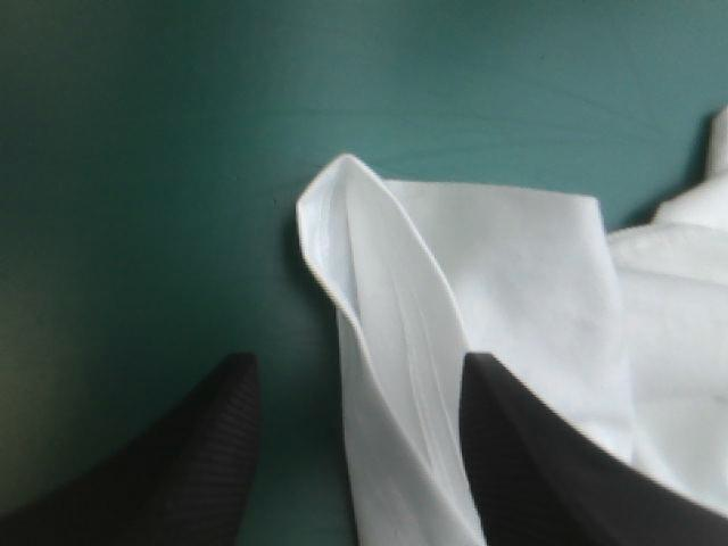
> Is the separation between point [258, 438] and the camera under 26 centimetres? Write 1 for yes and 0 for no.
1
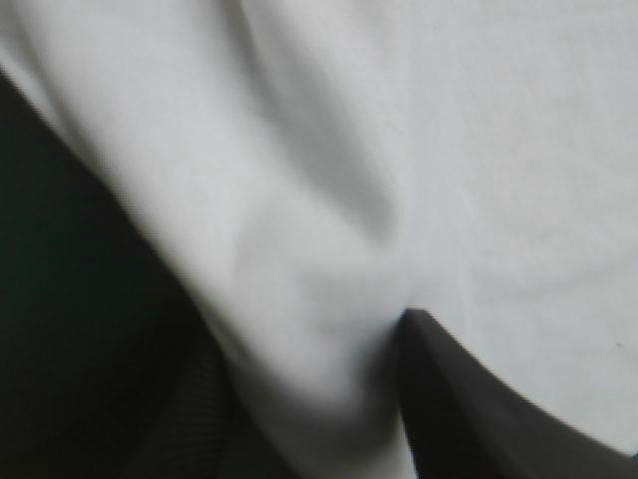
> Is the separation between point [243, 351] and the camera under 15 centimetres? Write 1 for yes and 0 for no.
1
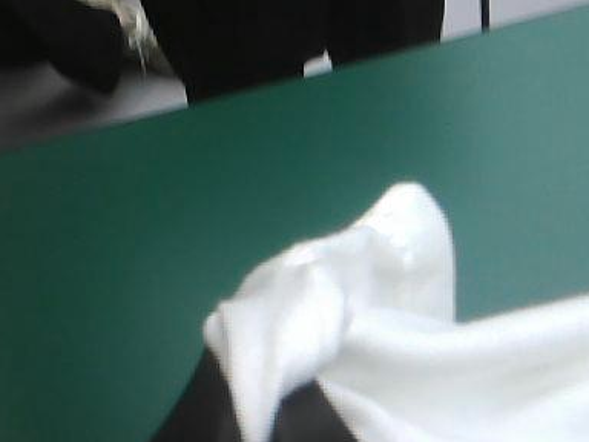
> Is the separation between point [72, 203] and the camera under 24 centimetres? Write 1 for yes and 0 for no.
0
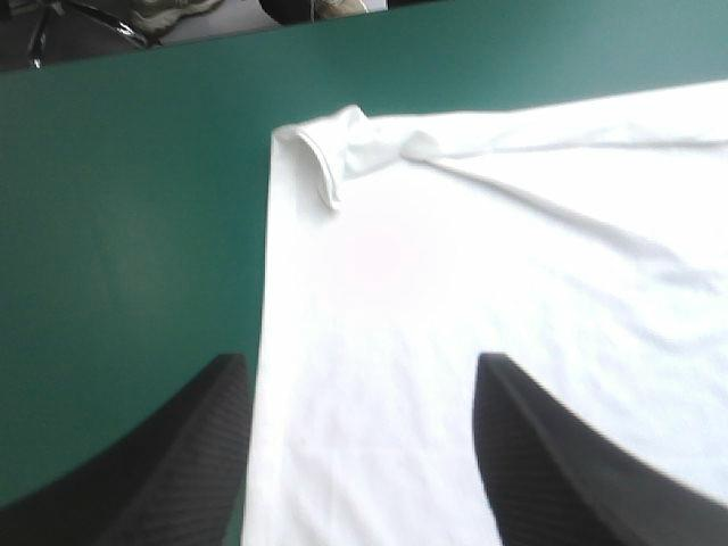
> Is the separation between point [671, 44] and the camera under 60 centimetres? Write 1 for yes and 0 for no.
1
